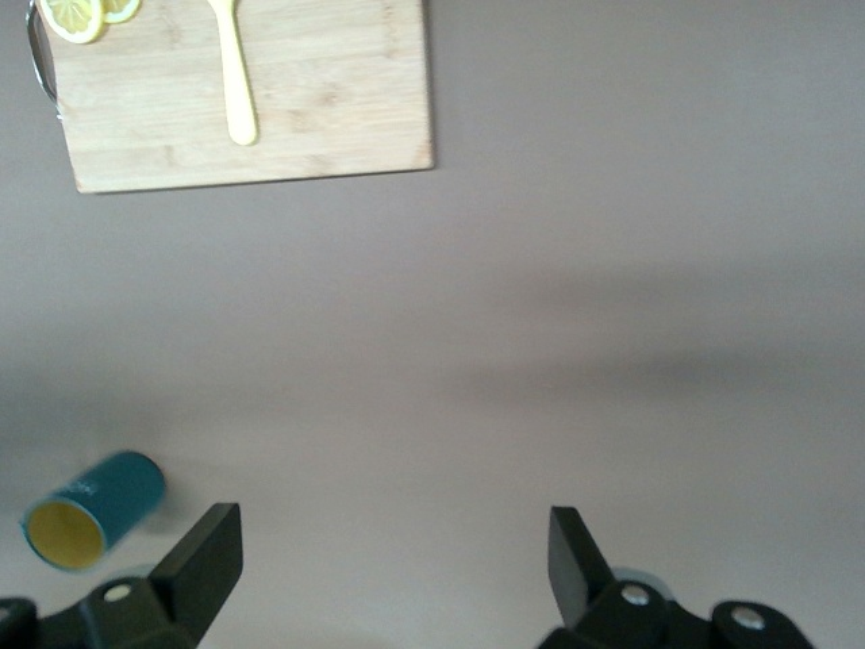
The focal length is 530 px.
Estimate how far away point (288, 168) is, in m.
0.460
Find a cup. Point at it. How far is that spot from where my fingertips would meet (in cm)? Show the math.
Where the fingertips would meet: pixel (401, 517), depth: about 16.4 cm
Cup: pixel (89, 510), depth: about 47.5 cm
Forward = object depth - fingertip depth = 47.5 - 16.4 = 31.1 cm
Right of the fingertips: about -30.6 cm
Down from the fingertips: about 10.9 cm
Straight-line distance = sqrt(forward^2 + right^2 + down^2) = sqrt(31.1^2 + (-30.6)^2 + 10.9^2) = 45.0 cm
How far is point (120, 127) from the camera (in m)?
0.465
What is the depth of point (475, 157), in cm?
45.3
